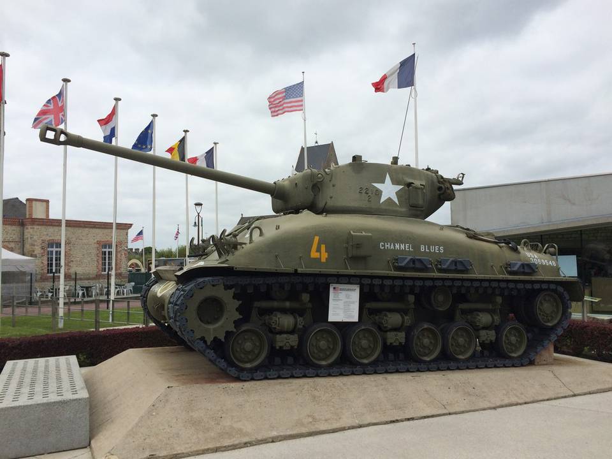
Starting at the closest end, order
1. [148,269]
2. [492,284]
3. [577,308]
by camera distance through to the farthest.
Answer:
[492,284], [577,308], [148,269]

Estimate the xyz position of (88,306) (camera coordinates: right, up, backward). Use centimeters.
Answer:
(-777, -274, -1770)

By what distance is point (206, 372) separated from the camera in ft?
27.3

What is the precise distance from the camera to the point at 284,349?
823 cm

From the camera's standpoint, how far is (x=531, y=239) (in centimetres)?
2244

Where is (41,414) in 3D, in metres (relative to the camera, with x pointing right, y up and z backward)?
(-3.16, -2.20, -5.92)

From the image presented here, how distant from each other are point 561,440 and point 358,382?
2.93 metres

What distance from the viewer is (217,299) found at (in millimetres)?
7664

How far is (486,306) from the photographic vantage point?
995cm

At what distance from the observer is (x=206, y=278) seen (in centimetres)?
751

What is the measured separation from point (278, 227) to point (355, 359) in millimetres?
2648

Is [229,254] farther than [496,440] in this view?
Yes

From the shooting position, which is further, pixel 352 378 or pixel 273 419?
pixel 352 378

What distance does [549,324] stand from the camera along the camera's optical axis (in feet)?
33.5

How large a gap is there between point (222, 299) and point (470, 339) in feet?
16.6

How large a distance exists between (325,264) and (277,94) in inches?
489

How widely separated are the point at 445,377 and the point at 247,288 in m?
3.79

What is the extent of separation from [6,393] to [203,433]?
2.72 metres

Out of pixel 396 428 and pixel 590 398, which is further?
pixel 590 398

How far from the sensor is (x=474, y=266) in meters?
9.39

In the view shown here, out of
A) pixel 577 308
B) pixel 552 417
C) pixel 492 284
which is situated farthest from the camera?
pixel 577 308

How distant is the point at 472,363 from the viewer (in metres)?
9.40

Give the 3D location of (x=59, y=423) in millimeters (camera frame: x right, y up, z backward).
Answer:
(-2993, -2358, -6023)
